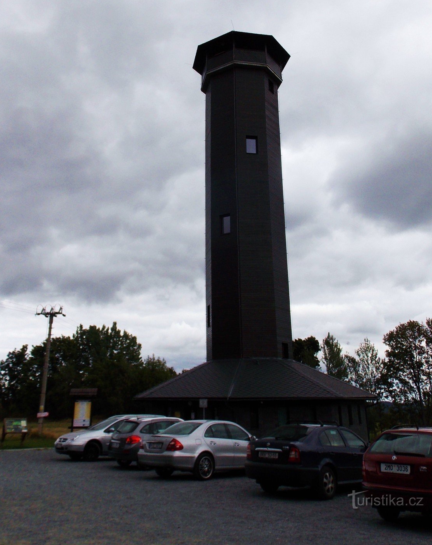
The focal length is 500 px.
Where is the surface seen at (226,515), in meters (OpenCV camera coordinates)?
(0.16, 3.77, 7.80)

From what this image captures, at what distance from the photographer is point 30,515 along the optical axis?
7572mm

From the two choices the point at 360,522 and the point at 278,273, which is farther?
the point at 278,273

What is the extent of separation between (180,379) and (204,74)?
19882 millimetres

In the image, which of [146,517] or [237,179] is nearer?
[146,517]

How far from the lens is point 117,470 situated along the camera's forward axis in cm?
1440

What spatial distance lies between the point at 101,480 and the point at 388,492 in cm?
716

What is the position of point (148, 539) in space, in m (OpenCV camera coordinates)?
(-0.83, 3.27, 6.17)

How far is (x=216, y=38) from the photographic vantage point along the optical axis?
3167 centimetres

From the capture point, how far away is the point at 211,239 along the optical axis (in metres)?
29.1

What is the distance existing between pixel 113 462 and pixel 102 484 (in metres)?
5.87

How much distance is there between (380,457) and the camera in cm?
756

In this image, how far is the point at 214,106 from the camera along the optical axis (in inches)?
1231

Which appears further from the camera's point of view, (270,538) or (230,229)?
(230,229)

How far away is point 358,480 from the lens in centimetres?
1052

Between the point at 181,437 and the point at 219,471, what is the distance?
1.50 m

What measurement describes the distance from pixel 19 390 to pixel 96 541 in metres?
76.5

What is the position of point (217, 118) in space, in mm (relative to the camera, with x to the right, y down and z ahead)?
(125, -9632, 30814)

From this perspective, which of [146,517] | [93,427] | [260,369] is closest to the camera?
[146,517]

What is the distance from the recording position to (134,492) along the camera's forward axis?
10.1 m

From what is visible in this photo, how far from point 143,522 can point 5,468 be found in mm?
8917

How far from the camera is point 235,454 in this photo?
13.1 meters

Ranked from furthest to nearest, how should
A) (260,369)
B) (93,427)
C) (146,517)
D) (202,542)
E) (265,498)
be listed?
(260,369) > (93,427) > (265,498) > (146,517) > (202,542)
